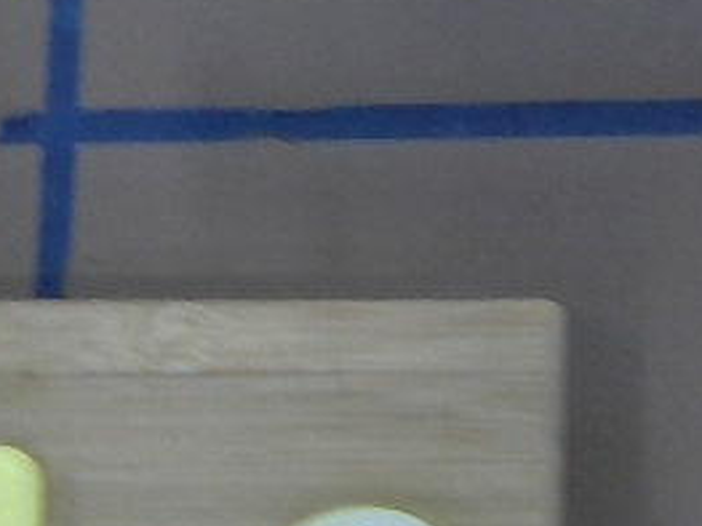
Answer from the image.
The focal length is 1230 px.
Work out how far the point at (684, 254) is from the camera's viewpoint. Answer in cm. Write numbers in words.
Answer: Thirty-two centimetres
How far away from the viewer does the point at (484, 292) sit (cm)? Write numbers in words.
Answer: Thirty-three centimetres
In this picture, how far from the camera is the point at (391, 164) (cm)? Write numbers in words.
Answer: Thirty-four centimetres
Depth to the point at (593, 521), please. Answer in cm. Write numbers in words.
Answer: Thirty-two centimetres
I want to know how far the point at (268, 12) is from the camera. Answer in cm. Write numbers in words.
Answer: Thirty-five centimetres
